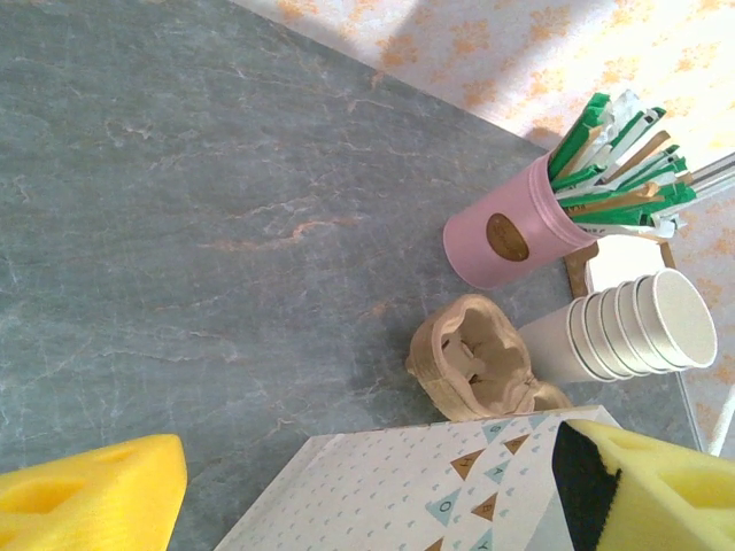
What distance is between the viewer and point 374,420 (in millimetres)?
421

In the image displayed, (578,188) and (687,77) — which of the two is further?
(687,77)

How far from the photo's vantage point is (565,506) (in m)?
0.088

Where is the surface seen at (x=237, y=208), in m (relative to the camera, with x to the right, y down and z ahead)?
(-0.118, -0.065, 0.428)

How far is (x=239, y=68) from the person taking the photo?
489mm

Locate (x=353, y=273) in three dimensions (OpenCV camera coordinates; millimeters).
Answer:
(-9, -3, 468)

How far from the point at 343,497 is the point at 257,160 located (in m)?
0.335

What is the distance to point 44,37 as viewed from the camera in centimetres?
39.1

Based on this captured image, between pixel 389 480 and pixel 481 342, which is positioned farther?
pixel 481 342

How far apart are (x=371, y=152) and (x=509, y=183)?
0.168 m

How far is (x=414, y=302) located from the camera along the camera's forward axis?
1.624 ft

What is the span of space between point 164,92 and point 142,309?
0.718 ft

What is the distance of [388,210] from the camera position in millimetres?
526

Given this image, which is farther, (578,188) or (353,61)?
(353,61)

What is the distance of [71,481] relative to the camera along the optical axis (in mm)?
71

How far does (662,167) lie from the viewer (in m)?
0.444

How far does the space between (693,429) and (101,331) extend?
80.5cm

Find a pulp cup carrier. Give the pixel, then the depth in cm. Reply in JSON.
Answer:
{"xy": [471, 367], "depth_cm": 45.2}
